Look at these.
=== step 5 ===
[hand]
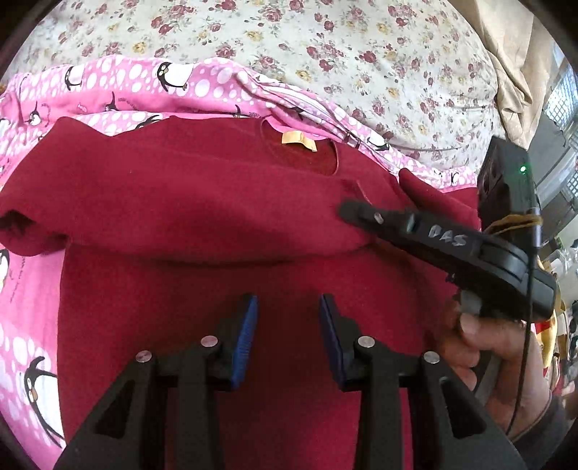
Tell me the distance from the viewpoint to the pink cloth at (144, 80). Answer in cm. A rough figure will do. Roughly 18 cm from the viewpoint.
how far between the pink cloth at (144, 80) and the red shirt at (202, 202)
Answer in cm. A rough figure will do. Roughly 23 cm.
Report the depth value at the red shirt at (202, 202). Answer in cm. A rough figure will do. 12 cm from the camera.
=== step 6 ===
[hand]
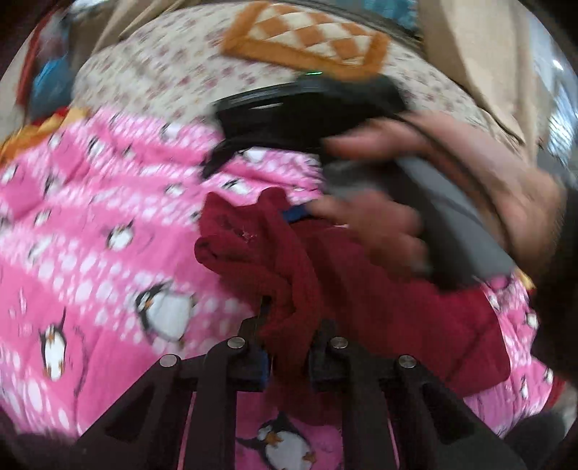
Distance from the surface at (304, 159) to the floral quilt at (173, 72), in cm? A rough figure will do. roughly 42 cm
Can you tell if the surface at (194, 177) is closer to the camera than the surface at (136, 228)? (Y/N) N
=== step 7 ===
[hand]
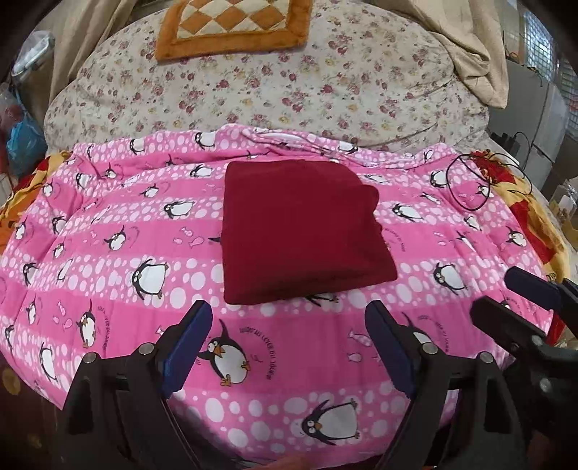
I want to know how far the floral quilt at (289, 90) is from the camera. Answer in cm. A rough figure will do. Estimated at 45 cm.
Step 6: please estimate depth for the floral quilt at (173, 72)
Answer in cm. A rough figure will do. The camera is 38 cm from the floral quilt at (173, 72).
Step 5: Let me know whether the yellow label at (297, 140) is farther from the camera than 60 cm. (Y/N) N
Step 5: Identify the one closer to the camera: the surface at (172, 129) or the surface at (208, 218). Closer: the surface at (208, 218)
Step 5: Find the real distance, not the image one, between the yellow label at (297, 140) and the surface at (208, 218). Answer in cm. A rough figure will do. Estimated: 18 cm.
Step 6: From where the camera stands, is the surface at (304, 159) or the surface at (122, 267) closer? The surface at (122, 267) is closer.
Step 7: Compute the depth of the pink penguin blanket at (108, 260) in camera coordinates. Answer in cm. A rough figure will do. That's 23 cm.
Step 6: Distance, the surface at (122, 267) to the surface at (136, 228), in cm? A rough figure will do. They're about 7 cm apart.
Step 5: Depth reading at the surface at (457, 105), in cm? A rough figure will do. About 35 cm.
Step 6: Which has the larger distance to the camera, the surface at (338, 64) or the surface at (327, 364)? I'd go with the surface at (338, 64).
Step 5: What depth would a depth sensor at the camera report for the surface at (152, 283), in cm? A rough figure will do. The surface at (152, 283) sits about 12 cm away.
